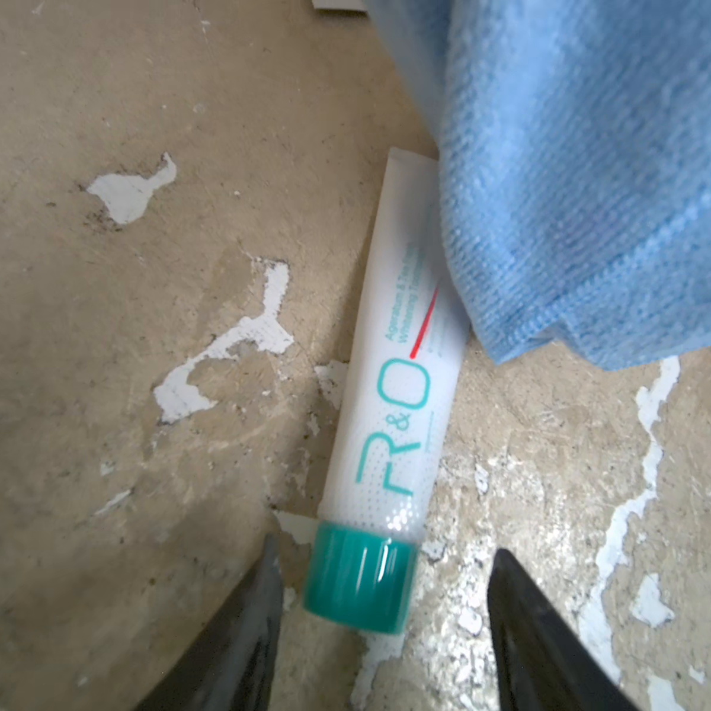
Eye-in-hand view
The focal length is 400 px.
Input: Relative to my fingertips, how far to the side is the white teal-capped plastic toothpaste tube at <413, 324> (cm)?
Output: right: 0.7 centimetres
Input: Is the blue cloth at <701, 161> leftward or rightward of the gripper?
Output: right
Input: Along the tool's pointing axis, how far past the tip is the blue cloth (cm)?
Output: 0.6 centimetres
Input: Would moving the gripper 2 centimetres in its pointing direction leave it still before the white teal-capped plastic toothpaste tube at <413, 324>?
Output: yes
Input: In camera terms, does the TCP go up or down to point at the white teal-capped plastic toothpaste tube at <413, 324>?
Output: up
